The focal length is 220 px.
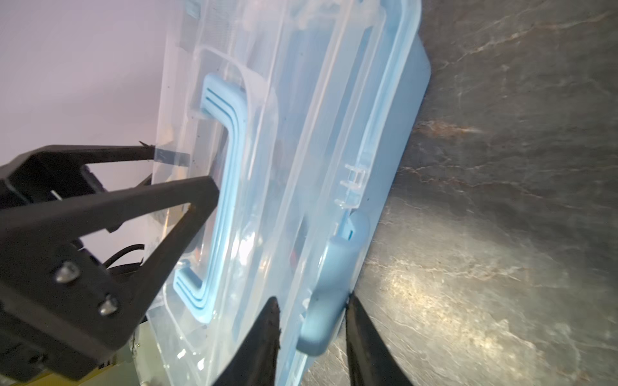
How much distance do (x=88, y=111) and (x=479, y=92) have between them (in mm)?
651

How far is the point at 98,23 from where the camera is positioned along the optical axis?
0.420 m

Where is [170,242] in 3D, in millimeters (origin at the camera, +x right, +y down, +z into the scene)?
(-68, 25, 106)

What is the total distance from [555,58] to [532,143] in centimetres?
4.4

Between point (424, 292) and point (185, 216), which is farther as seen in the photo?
point (424, 292)

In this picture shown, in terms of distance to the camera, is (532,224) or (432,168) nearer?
(532,224)

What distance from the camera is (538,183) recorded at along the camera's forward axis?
0.404 feet

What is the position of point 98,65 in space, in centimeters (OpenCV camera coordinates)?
(-42.6, -23.1, 43.6)

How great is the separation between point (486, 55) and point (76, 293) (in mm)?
233

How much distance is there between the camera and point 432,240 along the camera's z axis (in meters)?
0.157

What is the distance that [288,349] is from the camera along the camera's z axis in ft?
0.354

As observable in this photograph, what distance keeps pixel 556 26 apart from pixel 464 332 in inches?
7.01

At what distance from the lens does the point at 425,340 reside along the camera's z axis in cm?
16.1

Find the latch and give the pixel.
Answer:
(324, 283)

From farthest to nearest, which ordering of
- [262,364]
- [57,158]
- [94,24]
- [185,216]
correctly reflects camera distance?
[94,24] > [57,158] > [185,216] > [262,364]

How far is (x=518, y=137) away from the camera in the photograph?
128 mm

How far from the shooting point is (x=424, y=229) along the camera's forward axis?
0.527ft

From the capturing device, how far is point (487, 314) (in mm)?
138
